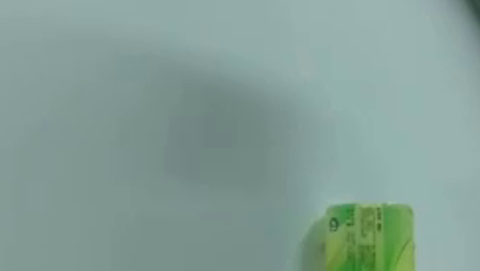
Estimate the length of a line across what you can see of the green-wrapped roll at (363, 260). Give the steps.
True span ~ 8.4 cm
Edges: (324, 260), (413, 260)
Apparent span = 413 - 324 = 89 px
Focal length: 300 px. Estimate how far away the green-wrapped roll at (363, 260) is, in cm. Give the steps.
Depth = focal length * true span / apparent span = 300 * 8.4 / 89 = 28.3 cm
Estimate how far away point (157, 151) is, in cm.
22.8
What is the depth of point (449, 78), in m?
0.75
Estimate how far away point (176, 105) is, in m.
0.24
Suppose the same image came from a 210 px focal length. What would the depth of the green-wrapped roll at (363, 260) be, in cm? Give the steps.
Depth = focal length * true span / apparent span = 210 * 8.4 / 89 = 19.8 cm
